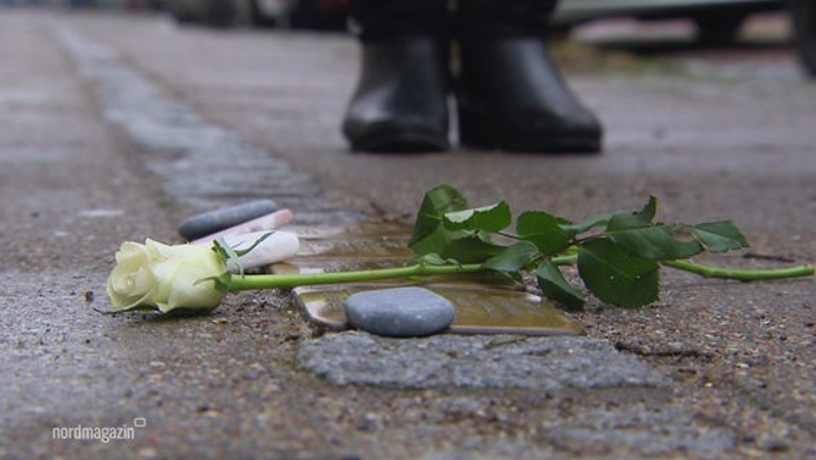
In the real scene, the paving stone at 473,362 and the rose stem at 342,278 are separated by 86 millimeters, point to point.
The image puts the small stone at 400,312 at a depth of 655 millimeters.
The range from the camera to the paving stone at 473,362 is 633 millimeters.
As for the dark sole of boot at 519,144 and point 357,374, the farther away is the dark sole of boot at 519,144.
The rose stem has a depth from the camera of 700 millimeters.
